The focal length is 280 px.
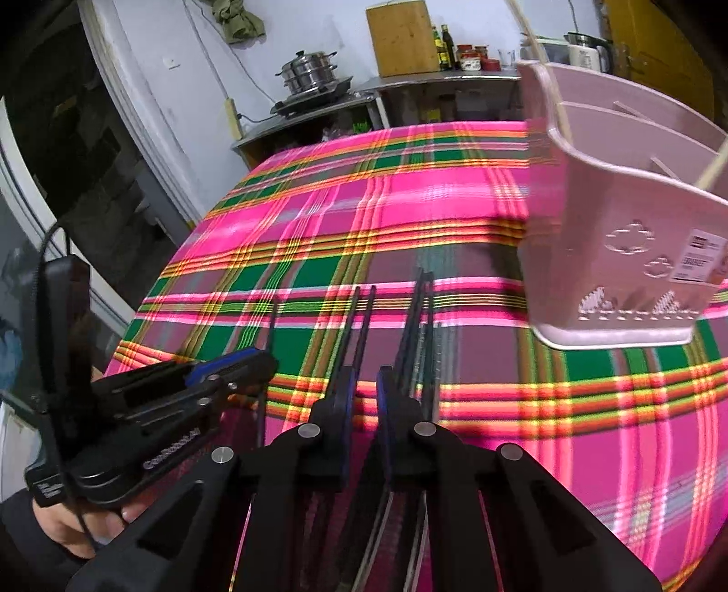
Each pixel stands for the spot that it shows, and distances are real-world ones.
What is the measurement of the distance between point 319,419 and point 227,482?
3.9cm

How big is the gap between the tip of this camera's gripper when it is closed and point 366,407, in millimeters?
30

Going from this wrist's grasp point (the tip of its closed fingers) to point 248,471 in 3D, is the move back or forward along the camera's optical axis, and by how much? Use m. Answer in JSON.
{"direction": "back", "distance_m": 0.066}

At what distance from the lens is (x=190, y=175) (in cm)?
98.1

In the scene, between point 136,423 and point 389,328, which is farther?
point 389,328

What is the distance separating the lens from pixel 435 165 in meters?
0.298

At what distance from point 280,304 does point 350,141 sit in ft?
1.296

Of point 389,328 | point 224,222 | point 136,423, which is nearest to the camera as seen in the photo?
point 136,423

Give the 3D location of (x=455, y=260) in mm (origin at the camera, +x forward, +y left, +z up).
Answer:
(198, -69, 34)

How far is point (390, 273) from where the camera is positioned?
8.25 inches

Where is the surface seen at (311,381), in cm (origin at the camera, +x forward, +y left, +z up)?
(17.2, 3.2, -4.8)

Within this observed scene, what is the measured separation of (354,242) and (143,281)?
2.829 meters

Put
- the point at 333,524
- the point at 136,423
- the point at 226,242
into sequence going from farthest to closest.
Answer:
1. the point at 226,242
2. the point at 333,524
3. the point at 136,423

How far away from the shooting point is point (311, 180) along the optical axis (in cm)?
37.3

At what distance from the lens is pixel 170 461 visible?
83 mm

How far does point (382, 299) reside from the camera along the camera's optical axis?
0.196 meters

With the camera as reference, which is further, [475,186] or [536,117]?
[475,186]

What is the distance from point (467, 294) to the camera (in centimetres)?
17.6

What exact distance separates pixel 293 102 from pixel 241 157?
1.341 feet

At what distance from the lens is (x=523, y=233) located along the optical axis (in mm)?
196

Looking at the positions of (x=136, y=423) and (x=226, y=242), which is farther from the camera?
(x=226, y=242)

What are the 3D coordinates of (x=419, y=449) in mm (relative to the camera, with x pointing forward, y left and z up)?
(74, -17, -42)

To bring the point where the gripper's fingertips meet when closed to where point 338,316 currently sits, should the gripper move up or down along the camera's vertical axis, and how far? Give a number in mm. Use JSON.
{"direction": "up", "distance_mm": 29}

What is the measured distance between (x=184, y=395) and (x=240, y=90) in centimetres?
162.5

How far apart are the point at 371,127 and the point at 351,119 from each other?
0.329ft

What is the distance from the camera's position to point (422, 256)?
0.211 meters

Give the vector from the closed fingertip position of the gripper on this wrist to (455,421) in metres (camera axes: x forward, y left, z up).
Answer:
(0.001, -0.047, -0.023)
